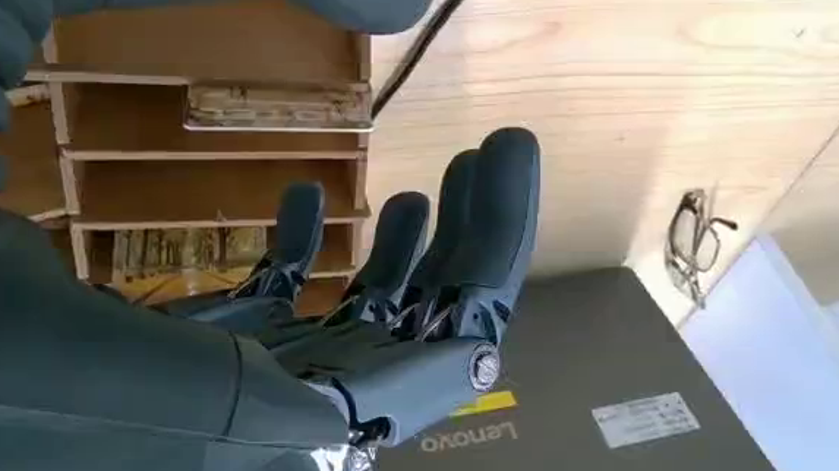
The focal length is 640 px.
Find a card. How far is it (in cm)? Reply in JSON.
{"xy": [277, 110], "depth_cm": 19.2}
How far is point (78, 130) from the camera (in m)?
0.205
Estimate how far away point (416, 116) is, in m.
0.354
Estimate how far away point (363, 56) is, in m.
0.220
